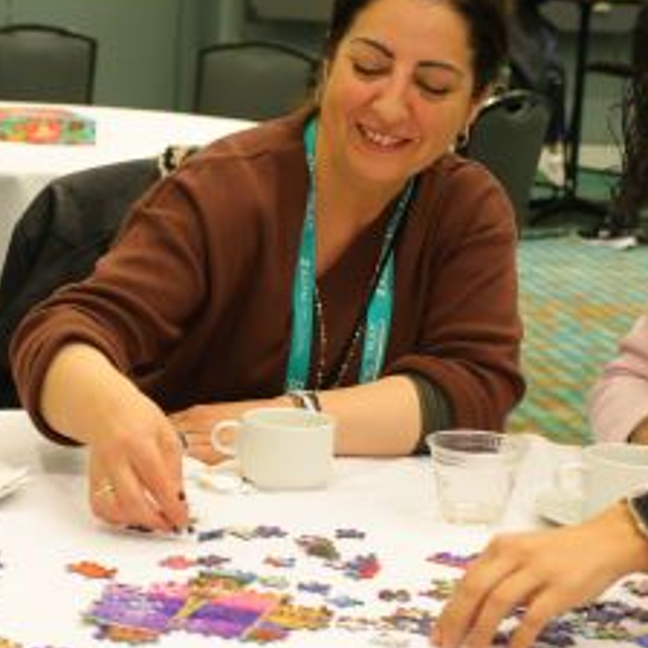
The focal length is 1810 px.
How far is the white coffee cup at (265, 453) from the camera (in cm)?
212.5
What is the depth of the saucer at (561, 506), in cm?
207.6
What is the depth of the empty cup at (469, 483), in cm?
204.9
